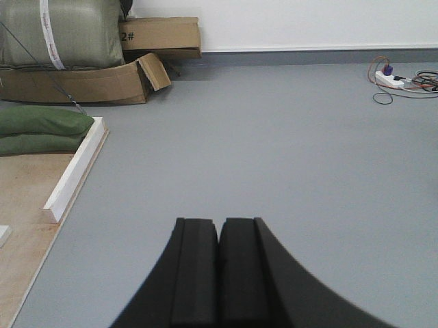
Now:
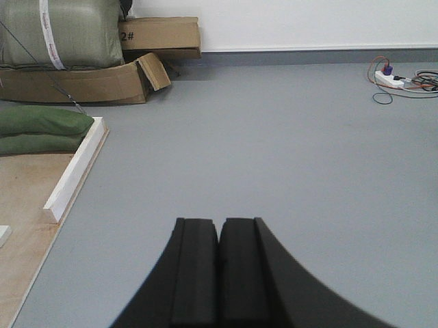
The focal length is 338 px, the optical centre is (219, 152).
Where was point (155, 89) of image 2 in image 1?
[155, 89]
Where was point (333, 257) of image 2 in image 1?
[333, 258]
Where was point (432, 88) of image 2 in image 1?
[433, 88]
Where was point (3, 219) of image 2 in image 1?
[2, 219]
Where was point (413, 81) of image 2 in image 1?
[413, 81]
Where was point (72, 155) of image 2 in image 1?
[72, 155]
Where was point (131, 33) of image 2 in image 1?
[131, 33]
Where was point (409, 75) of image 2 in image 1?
[409, 75]
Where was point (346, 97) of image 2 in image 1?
[346, 97]
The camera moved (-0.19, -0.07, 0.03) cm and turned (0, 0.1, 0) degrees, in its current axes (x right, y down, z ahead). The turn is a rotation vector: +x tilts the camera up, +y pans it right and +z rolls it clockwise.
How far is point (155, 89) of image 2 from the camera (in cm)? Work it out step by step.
In image 1: (155, 89)
Lens distortion: small
Without the rotation = (155, 89) rotated by (0, -0.1, 0) degrees = (154, 89)
Parallax in x = 154 - 155 = -1 px, too small to triangulate
Estimated depth ≈ 202.5 cm
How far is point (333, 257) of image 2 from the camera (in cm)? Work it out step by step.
In image 1: (333, 258)
Lens distortion: small
Without the rotation = (333, 258) rotated by (0, -0.1, 0) degrees = (332, 258)
Parallax in x = 332 - 333 = -1 px, too small to triangulate
Estimated depth ≈ 116.7 cm
